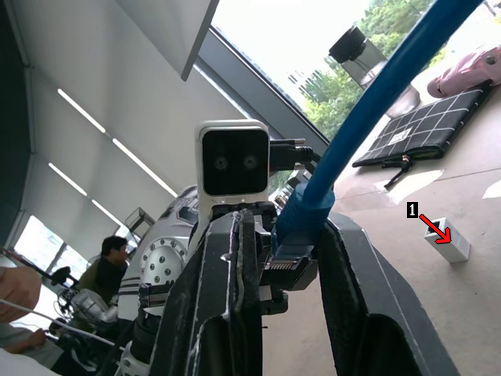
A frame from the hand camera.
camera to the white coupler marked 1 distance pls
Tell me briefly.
From the viewpoint of this photo, the white coupler marked 1 is 255 millimetres away.
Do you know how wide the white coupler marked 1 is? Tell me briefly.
Width-wise, the white coupler marked 1 comes in at 24 millimetres.
